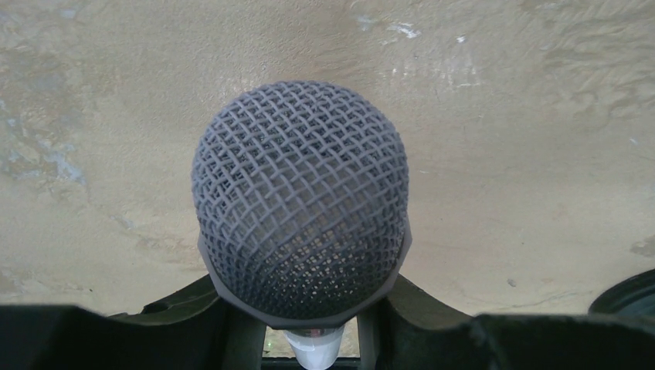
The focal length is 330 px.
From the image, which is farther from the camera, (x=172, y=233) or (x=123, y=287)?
(x=123, y=287)

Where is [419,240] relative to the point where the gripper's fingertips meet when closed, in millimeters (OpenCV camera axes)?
(65, 11, 70)

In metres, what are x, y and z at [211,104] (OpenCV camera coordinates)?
(-0.056, -0.039, 0.153)

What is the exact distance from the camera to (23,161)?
176 millimetres

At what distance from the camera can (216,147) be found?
0.256 feet

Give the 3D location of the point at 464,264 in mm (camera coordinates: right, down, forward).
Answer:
(94, 54, 235)

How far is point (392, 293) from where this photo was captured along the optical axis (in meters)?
0.08

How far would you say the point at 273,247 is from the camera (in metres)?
0.07

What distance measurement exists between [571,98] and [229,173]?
0.16 metres

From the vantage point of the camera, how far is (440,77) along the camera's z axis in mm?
144

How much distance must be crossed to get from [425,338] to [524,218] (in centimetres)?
18.9

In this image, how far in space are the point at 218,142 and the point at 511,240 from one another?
0.21 metres

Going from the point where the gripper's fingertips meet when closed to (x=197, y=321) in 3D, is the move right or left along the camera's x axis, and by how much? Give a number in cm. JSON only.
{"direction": "left", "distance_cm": 1.6}

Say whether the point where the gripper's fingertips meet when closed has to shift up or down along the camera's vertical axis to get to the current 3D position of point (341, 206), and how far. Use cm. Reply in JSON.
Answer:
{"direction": "up", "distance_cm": 2.0}

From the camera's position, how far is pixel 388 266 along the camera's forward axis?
0.268 ft

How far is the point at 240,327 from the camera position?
0.08 m

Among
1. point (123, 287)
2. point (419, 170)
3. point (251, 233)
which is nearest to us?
point (251, 233)

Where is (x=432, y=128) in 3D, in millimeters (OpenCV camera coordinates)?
(49, -29, 161)

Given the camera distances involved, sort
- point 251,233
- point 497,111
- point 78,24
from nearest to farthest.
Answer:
point 251,233 → point 78,24 → point 497,111

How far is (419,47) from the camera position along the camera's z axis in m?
0.14

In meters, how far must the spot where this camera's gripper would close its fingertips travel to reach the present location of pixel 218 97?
0.08

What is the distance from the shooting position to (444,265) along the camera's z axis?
0.24 meters

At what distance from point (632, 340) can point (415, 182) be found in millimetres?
154

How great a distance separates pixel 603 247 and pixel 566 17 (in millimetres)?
170

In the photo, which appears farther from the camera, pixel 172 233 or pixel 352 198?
pixel 172 233

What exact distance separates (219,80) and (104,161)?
8.5 cm

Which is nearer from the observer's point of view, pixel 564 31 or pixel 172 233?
pixel 564 31
